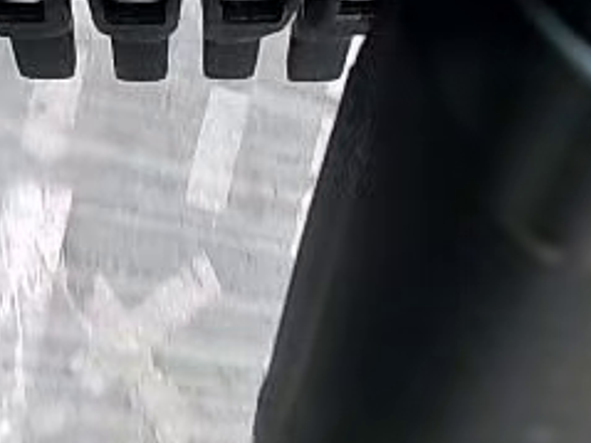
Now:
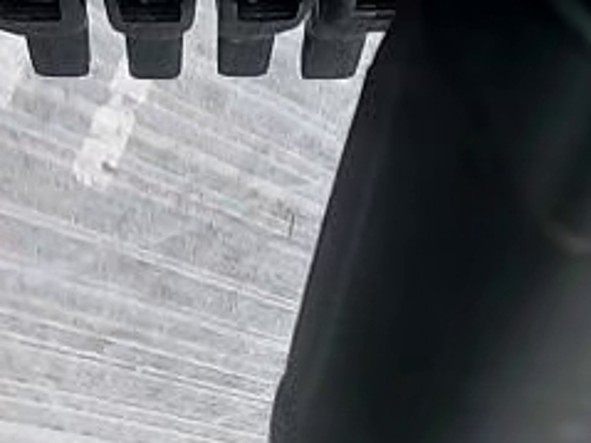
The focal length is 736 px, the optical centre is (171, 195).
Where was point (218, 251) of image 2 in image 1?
hidden
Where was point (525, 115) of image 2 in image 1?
on the gripper
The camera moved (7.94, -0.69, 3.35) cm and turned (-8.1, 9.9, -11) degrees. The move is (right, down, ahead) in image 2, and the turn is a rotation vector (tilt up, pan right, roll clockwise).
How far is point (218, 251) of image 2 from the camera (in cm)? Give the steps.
In image 1: hidden, so can't triangulate
Depth ~ 78.9 cm
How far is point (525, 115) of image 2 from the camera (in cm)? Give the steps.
In image 1: it moves with the camera, so can't triangulate
Depth ~ 4.9 cm
